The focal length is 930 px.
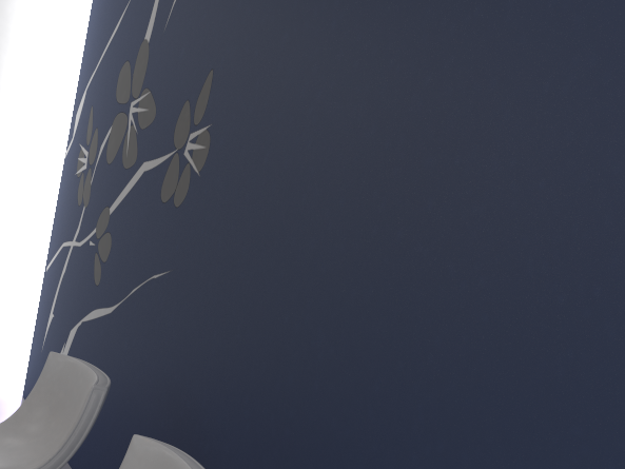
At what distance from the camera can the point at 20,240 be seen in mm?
6151

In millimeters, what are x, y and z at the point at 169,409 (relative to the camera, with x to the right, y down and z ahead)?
(-563, 688, 3675)

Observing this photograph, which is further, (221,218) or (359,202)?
(221,218)

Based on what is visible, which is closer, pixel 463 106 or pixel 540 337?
pixel 540 337

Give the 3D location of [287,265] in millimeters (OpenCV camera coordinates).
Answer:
(-80, 97, 2960)

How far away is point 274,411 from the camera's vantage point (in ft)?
9.46

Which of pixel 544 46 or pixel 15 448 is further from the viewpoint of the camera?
pixel 15 448

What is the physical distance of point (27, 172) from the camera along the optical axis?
6.12m

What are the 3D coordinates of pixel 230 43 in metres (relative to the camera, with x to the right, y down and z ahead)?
(-0.32, -0.75, 3.69)

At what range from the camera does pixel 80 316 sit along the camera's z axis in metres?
5.03

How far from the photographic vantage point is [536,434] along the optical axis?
1.86 metres

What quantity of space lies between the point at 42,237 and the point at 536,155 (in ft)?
15.7

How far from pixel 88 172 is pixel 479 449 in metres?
3.81

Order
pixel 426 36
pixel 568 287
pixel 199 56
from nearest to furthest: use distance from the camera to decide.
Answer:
pixel 568 287
pixel 426 36
pixel 199 56

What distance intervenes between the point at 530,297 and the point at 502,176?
301 millimetres

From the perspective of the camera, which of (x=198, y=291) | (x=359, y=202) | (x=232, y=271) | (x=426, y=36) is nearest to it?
(x=426, y=36)

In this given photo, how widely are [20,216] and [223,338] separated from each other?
3275 mm

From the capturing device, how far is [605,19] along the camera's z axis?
1.87 meters

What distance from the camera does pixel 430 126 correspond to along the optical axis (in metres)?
2.37

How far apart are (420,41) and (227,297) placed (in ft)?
4.20

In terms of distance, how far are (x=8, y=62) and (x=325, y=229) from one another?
3915 mm

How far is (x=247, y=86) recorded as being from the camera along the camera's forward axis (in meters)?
3.47

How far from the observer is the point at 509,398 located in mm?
1946
